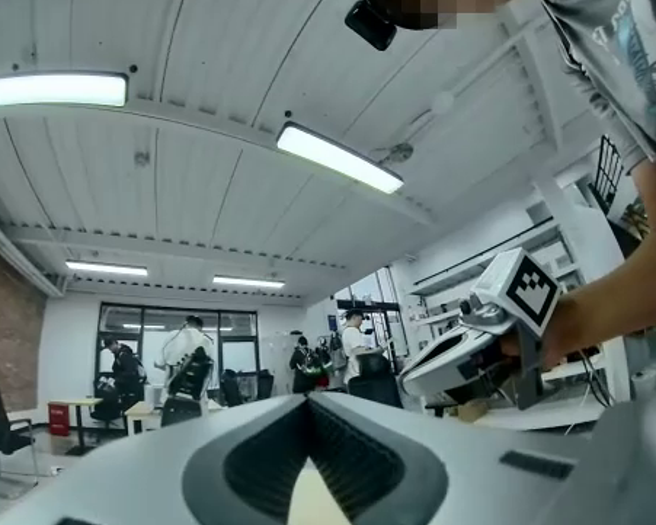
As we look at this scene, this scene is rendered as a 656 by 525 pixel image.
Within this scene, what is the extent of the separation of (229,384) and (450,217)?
383.3 cm

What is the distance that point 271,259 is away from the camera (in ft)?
11.976

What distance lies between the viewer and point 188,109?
4.210 ft

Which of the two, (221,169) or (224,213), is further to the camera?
(224,213)

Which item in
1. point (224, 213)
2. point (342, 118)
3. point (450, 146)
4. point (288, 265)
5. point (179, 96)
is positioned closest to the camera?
point (179, 96)

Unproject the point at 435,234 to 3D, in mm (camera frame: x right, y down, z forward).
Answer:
(1667, -443, 3268)

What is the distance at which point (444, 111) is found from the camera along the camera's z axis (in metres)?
1.433

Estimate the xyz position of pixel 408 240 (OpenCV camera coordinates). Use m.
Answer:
(1.331, -0.373, 3.587)

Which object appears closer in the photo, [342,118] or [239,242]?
[342,118]

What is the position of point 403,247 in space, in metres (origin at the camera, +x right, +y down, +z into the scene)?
(1.279, -0.255, 3.656)

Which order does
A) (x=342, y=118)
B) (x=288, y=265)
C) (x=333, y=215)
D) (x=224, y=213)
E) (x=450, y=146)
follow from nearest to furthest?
1. (x=342, y=118)
2. (x=450, y=146)
3. (x=224, y=213)
4. (x=333, y=215)
5. (x=288, y=265)

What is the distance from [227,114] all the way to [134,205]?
1582 mm

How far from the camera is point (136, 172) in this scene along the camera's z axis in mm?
1593

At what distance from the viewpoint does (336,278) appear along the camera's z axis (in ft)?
15.678

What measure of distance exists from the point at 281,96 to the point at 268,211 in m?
1.403

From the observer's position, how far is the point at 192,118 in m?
1.282

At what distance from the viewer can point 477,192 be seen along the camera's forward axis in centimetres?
272.6

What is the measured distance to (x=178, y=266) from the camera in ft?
11.075

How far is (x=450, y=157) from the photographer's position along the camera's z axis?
2.235m

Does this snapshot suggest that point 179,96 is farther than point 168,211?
No

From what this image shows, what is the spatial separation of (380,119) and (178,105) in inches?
63.93

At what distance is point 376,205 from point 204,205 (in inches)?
84.23

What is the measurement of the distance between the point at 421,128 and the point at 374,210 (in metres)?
1.259
